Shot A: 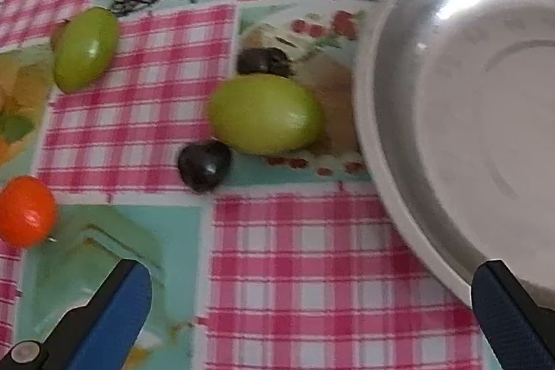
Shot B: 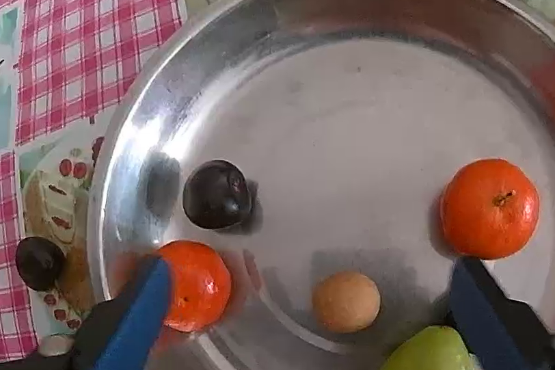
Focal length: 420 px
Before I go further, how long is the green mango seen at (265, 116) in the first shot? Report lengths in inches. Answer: Roughly 2.1 inches.
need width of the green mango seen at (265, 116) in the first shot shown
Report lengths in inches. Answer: Maybe 1.5 inches.
